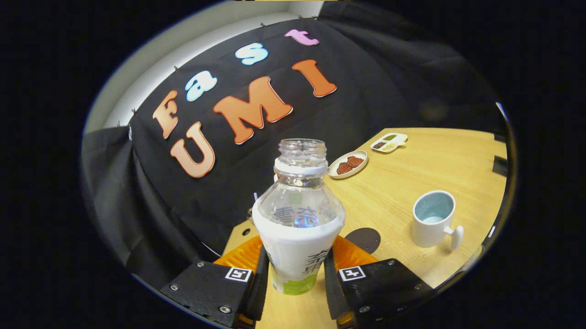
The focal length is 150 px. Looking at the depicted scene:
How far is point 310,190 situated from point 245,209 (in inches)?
32.57

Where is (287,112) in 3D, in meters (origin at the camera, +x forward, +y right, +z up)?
(0.724, -0.048, 0.347)

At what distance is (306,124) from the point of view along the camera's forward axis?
0.75m

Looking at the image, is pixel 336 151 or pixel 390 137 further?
pixel 336 151

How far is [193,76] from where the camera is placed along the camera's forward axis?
0.60 meters

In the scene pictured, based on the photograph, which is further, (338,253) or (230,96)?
(230,96)

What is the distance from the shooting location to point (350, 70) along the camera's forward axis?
710 millimetres

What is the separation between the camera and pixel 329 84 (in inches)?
28.35

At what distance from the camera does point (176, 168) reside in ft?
2.34

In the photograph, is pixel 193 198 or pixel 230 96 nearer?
pixel 230 96

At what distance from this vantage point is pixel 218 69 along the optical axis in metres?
0.62

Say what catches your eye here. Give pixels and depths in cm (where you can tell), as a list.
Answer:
- small white plate (348, 164): 65.2 cm
- clear plastic bottle (298, 219)
- wooden table (412, 173): 37.0 cm
- white divided dish (389, 142): 60.9 cm
- dark round coaster (364, 238): 29.1 cm
- white cup (433, 219)

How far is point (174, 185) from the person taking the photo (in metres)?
0.73

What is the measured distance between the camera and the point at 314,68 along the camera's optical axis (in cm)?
68.9

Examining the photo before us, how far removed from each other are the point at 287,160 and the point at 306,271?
0.348 feet

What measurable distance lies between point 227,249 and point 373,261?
750mm

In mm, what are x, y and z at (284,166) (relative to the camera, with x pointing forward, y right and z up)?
(84, -6, 3)

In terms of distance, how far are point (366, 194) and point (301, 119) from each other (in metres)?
0.54
